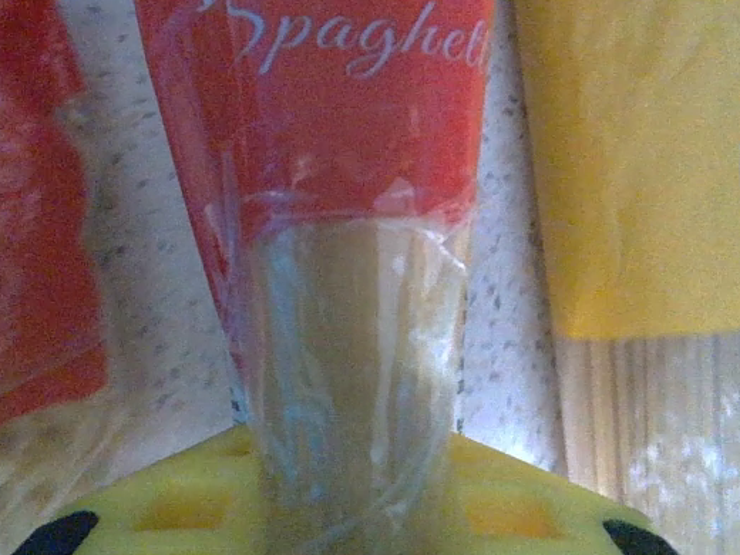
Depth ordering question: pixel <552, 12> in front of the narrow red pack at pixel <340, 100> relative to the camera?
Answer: No
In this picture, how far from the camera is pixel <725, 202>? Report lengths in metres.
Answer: Somewhere near 0.117 m.
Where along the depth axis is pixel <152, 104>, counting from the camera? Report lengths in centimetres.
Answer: Somewhere near 12.3 cm.
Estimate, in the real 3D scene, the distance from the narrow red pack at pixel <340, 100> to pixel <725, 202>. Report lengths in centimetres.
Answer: Straight line: 9.8 cm.
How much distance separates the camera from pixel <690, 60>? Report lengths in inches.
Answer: The depth is 4.5 in.
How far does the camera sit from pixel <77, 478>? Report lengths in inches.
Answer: Its depth is about 4.3 in.
